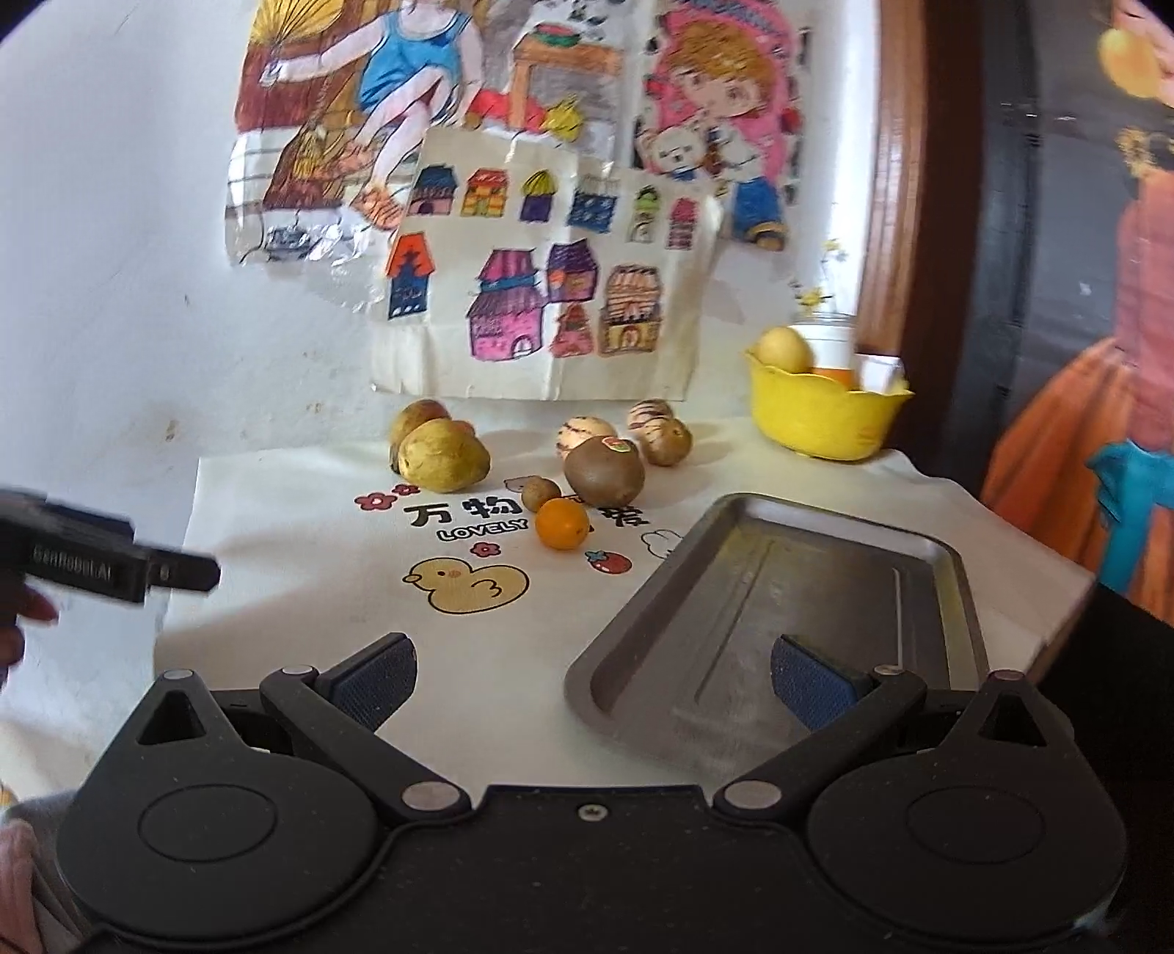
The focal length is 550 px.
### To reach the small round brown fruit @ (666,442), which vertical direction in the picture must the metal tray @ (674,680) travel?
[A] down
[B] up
B

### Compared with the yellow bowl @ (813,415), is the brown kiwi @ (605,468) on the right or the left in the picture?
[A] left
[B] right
A

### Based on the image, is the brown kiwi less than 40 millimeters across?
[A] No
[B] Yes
A

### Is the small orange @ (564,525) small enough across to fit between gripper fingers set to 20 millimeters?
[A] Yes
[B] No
B

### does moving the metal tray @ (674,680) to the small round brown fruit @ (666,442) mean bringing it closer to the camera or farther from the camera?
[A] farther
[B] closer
A

